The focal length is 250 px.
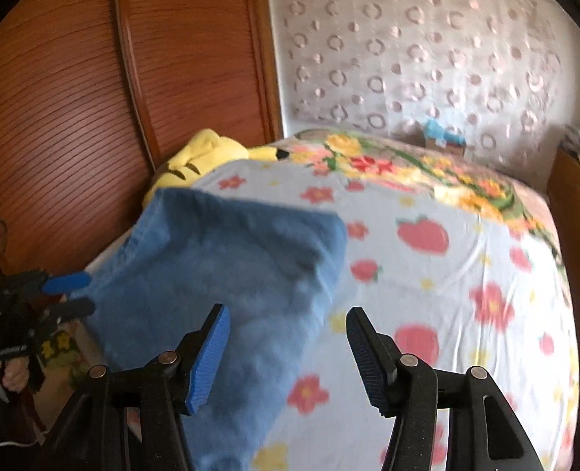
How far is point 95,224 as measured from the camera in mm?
682

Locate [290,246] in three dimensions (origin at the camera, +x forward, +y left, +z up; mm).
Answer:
(248, 0, -11)

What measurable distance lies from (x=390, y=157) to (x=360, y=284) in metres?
1.077

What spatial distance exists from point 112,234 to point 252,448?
2.958ft

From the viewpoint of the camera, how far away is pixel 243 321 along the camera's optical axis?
0.637 ft

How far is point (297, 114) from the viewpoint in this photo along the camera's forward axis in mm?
2162

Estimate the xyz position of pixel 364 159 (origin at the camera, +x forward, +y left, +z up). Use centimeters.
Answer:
(114.0, -35.8, 36.7)

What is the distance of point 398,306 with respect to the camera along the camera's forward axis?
0.763 feet

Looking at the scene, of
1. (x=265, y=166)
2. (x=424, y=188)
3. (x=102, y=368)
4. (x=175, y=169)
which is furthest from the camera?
(x=424, y=188)

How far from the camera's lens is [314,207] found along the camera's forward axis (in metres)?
0.372

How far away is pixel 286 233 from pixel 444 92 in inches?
75.95

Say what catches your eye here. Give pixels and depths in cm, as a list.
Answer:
- pants (229, 285): 23.1 cm

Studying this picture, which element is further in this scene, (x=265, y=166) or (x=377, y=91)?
(x=377, y=91)

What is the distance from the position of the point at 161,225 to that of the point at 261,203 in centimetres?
14.2

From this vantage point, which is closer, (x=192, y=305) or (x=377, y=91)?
(x=192, y=305)

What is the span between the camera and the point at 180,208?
31.3 centimetres

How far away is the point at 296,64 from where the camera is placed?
182.3cm

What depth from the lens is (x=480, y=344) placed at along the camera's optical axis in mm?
180
